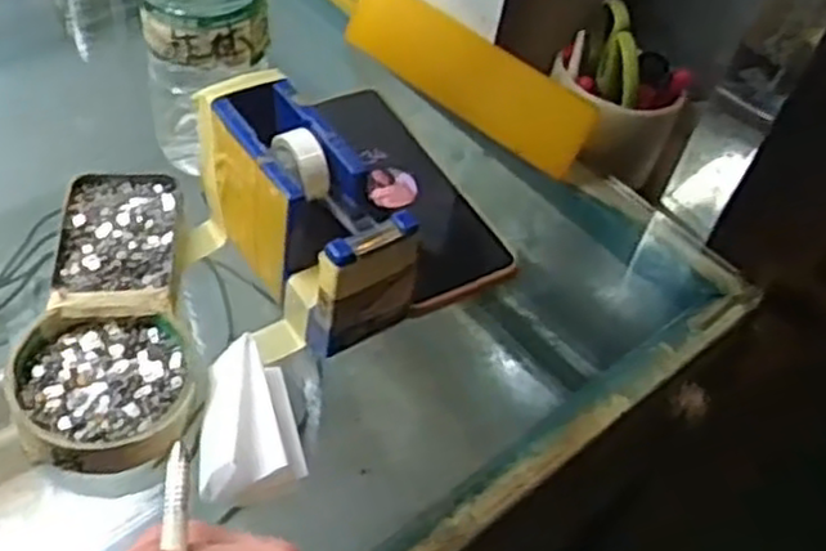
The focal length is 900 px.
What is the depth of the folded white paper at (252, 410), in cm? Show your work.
Endpoints: (247, 333), (247, 504)
Real size ≈ 7.4 cm
Size in the image = 504 - 333 = 171 px
Depth = focal length * real size / size in the image = 900 * 7.4 / 171 = 38.9 cm
